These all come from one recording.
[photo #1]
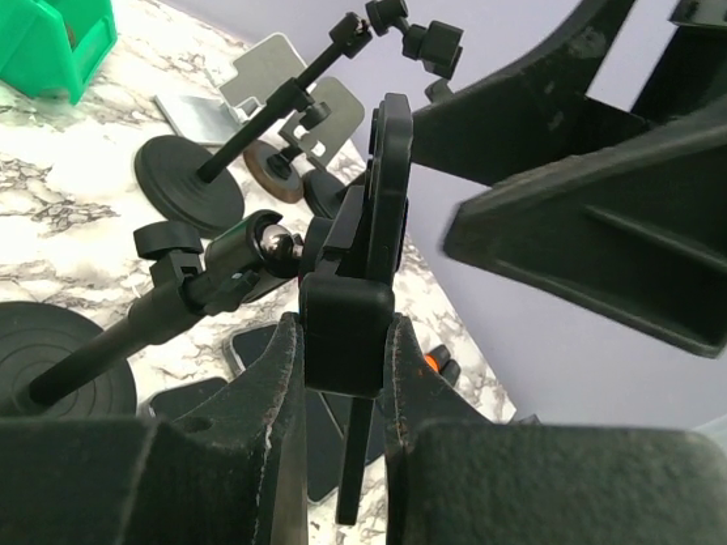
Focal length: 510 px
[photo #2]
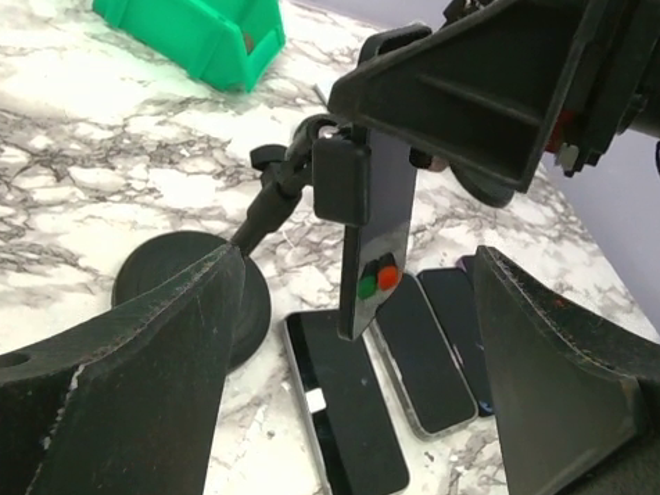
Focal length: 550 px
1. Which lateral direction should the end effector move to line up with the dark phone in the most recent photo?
right
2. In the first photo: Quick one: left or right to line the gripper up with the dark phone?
left
